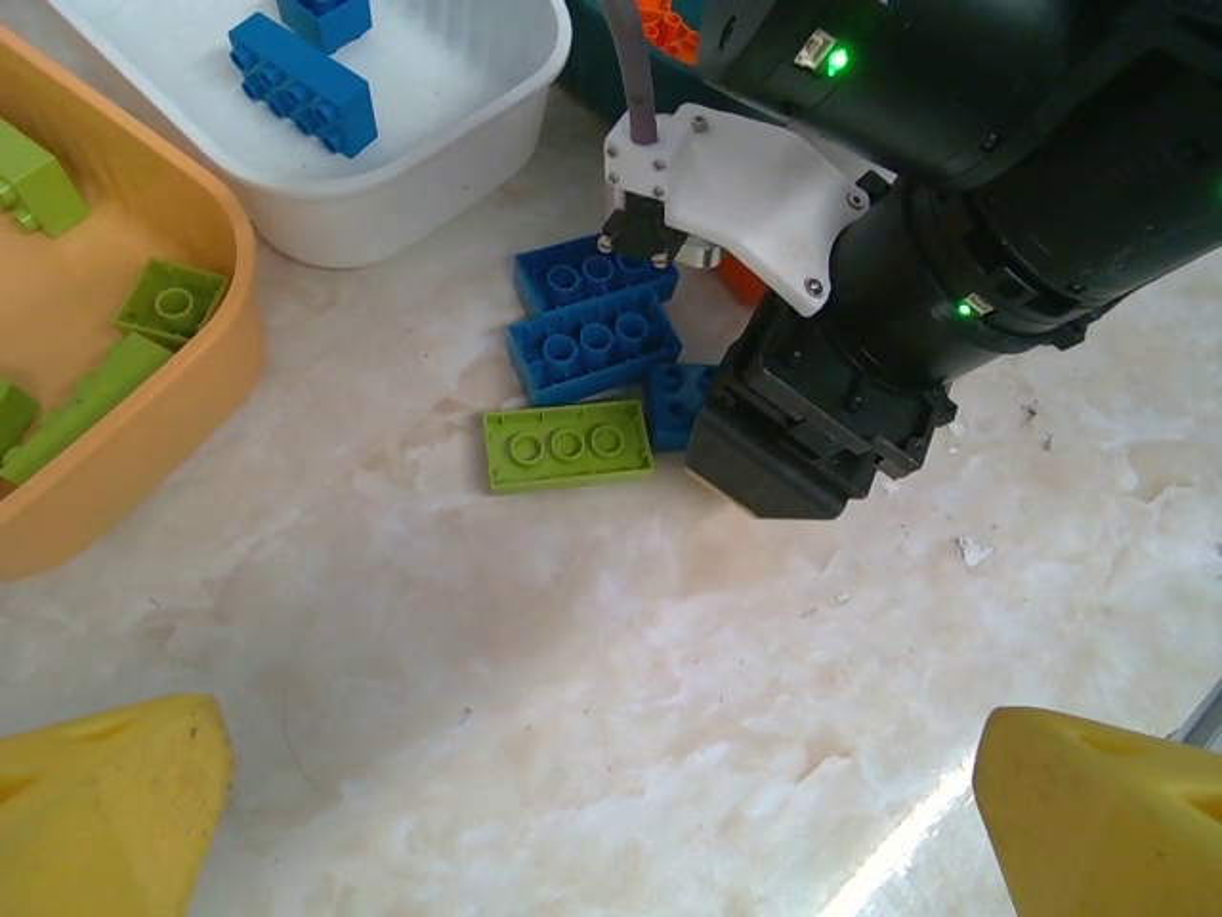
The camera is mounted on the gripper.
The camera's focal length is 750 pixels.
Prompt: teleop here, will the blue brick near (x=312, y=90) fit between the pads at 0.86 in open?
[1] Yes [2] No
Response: [2] No

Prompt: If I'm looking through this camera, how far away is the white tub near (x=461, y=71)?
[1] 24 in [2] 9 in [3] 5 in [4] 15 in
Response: [4] 15 in

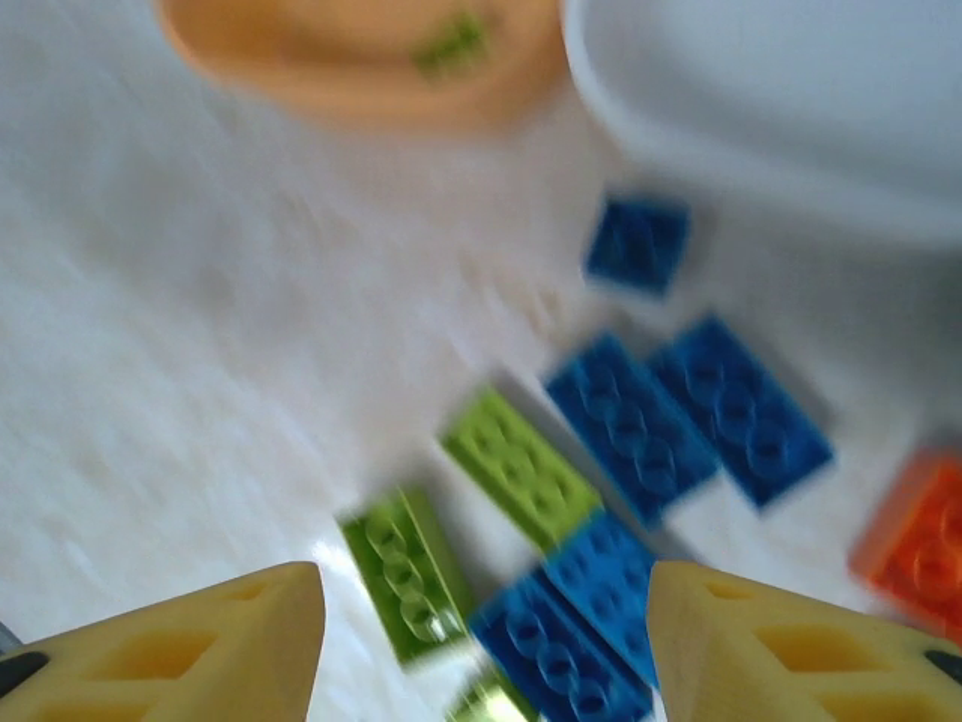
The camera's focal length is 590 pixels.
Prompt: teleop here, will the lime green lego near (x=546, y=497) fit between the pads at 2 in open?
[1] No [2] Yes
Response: [2] Yes

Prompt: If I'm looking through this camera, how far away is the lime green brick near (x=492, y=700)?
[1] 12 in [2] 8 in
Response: [2] 8 in

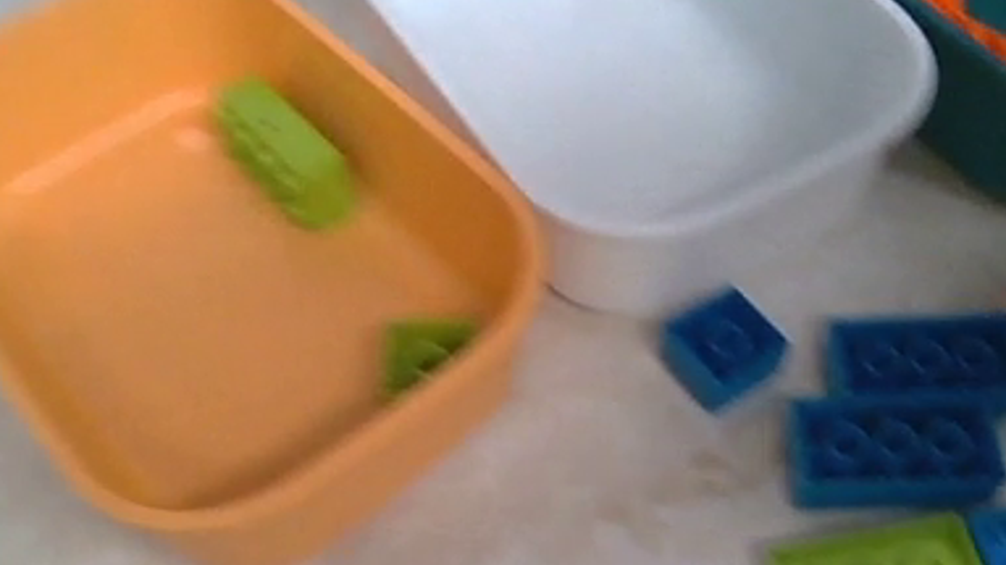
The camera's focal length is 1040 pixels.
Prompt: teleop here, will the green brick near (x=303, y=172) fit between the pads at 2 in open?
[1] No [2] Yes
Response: [2] Yes

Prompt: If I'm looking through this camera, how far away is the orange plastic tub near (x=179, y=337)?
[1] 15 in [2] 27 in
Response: [1] 15 in

